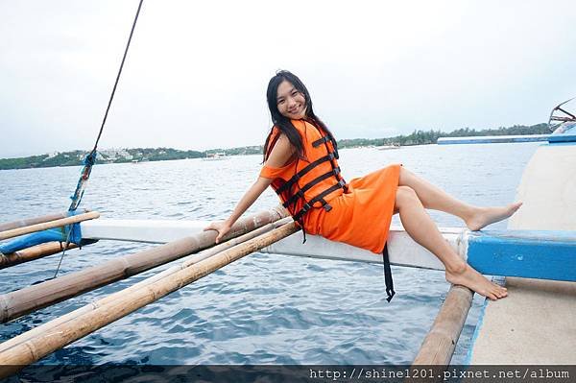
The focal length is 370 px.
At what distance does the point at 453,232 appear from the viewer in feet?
8.20

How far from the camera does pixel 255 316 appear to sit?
13.0ft

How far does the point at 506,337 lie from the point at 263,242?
1386 mm

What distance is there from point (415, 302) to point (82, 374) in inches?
127

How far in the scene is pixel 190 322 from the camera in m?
3.91

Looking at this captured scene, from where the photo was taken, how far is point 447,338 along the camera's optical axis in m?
1.49

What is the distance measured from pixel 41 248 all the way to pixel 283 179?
3518 millimetres

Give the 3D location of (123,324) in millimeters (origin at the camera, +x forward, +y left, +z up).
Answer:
(3932, 1732, -1404)

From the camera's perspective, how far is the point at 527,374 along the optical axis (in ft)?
4.62

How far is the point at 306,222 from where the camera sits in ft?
9.11

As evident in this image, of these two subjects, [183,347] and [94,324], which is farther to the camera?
[183,347]

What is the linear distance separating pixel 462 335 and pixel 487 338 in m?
1.90

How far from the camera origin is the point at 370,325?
3.56 meters

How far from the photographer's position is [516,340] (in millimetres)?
1630

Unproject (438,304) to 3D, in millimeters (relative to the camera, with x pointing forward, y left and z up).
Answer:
(3943, -1585, -1195)

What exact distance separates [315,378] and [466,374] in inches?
62.0

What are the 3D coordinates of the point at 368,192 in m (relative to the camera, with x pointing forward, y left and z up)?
(2.43, -0.52, -0.01)

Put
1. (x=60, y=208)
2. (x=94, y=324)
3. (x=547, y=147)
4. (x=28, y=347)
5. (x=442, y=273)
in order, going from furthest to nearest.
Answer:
(x=60, y=208) → (x=547, y=147) → (x=442, y=273) → (x=94, y=324) → (x=28, y=347)

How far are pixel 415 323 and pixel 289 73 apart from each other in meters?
2.58

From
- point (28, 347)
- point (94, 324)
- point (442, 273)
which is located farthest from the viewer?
point (442, 273)

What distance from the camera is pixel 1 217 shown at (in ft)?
43.3

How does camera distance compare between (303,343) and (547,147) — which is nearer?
(303,343)
